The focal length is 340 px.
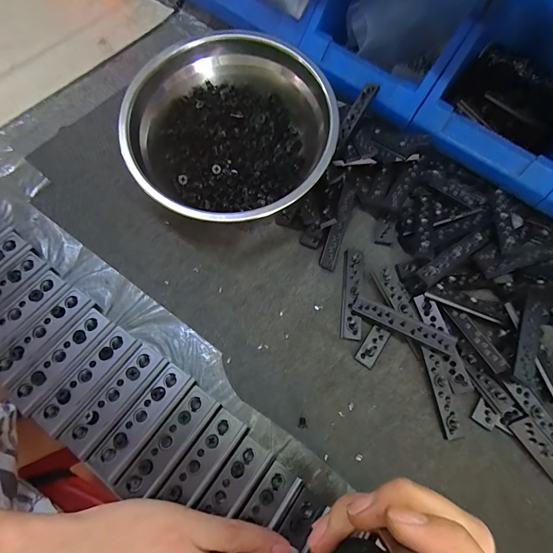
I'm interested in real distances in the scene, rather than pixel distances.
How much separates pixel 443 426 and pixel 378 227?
0.192m

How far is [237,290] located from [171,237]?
0.282 ft

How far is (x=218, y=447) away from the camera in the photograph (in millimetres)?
259

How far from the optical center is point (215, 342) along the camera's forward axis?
0.298 meters

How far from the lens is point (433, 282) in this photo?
1.013 ft

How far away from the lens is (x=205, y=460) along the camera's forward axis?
25.5cm

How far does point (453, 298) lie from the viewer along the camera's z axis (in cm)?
31.1

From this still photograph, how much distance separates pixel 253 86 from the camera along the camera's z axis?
0.363 metres

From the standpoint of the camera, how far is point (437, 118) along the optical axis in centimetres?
35.1

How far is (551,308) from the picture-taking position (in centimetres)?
32.2

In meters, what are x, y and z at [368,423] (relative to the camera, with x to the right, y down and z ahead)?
(0.077, 0.122, 0.281)

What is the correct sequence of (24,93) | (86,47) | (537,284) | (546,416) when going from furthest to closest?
(86,47) → (24,93) → (537,284) → (546,416)

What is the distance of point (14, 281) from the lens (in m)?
0.295

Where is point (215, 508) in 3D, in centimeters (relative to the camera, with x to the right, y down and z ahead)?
(-4.4, 16.8, 24.4)

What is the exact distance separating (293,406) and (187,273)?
15.2 cm

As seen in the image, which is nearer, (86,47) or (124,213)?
(124,213)

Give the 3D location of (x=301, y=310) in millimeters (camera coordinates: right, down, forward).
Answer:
(24, 31, 313)

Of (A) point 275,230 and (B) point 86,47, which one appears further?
(B) point 86,47

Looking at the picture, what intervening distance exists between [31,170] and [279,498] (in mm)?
385

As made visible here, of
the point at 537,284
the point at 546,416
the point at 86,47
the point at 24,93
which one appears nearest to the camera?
the point at 546,416

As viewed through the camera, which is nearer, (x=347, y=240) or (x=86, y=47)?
(x=347, y=240)

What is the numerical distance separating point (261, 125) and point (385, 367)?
0.900 ft

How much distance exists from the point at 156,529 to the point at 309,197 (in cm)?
29.2
